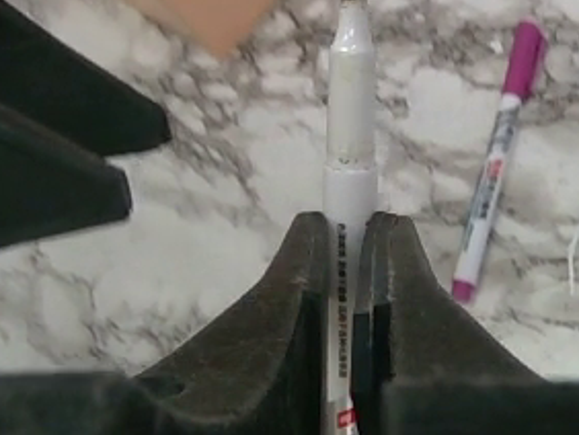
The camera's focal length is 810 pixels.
Is the spot at pixel 44,323 at a shallower depth than the spot at pixel 477,251?
Nope.
What is the depth separation between the spot at pixel 541,167 and the spot at pixel 233,46, the farther of the two? No need to be exact.
About 11 centimetres.
Does the spot at pixel 502,85 sit beyond the 20 centimetres mark from the camera?
Yep.
How far does the camera sit from the spot at pixel 419,300? No need to be exact.
About 10 centimetres.
Estimate how far the spot at pixel 502,85 lies from the spot at pixel 419,300 in the physical scene. No need to be exact.
About 30 centimetres.
Tell me how far into the scene the spot at pixel 58,83 sits, measured from the camera. No need to be exact.
About 25 centimetres.
